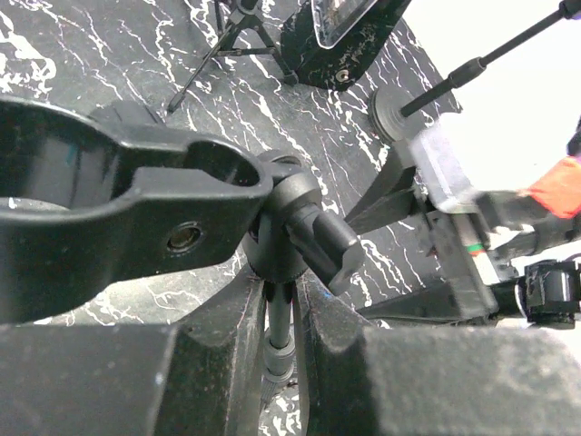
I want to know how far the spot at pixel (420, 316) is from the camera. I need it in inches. It's about 8.9 in away.
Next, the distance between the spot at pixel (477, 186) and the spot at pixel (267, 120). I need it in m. Around 0.336 m, point to point.
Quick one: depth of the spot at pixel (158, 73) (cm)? 39.2 cm or so.
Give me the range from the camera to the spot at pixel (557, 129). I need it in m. It's 0.612 m away.
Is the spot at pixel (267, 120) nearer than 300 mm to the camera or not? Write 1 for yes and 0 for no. 0
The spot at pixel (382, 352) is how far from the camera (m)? About 0.033 m from the camera.
